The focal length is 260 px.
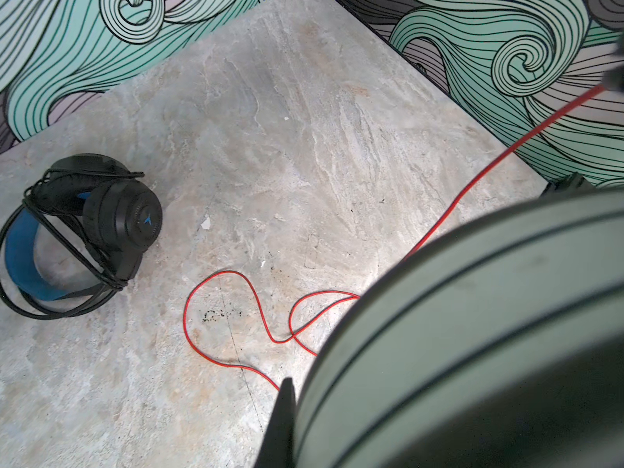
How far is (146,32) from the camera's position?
1.584 feet

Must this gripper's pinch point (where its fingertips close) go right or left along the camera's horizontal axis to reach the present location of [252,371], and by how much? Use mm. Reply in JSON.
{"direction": "left", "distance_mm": 80}

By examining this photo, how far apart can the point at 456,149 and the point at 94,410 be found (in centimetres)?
73.6

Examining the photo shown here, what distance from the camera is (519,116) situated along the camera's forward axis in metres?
0.602

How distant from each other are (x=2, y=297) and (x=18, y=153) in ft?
0.779

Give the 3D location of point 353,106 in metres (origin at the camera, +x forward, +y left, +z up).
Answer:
(0.553, -0.085, 0.245)

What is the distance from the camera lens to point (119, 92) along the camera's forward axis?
1.559 feet

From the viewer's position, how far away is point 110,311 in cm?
36.5

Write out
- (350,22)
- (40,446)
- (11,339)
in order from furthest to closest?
(350,22) > (11,339) > (40,446)

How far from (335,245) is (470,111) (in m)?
0.498

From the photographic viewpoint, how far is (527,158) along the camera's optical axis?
0.643m

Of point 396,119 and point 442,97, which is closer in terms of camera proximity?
point 396,119

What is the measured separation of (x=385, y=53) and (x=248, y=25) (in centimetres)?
30.9

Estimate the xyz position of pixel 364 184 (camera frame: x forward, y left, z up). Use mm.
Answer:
(499, -96, 86)

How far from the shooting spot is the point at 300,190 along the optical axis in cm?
47.4

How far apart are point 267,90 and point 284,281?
1.189 feet

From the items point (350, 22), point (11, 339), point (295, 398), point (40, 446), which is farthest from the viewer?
point (350, 22)

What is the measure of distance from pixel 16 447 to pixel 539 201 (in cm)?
54.8

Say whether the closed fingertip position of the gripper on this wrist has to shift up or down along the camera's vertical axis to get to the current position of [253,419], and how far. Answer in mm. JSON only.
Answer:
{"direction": "down", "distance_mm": 188}

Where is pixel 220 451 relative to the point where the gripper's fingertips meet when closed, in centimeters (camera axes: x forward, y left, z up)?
(24.5, 11.7, -21.8)

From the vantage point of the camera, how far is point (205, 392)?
0.355m

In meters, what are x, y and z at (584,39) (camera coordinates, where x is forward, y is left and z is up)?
(0.476, -0.456, 0.305)

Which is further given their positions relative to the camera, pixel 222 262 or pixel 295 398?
pixel 222 262

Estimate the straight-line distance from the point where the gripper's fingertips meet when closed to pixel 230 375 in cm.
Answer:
32.6

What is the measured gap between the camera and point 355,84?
0.572 m

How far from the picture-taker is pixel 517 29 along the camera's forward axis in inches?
20.51

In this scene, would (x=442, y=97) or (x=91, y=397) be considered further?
(x=442, y=97)
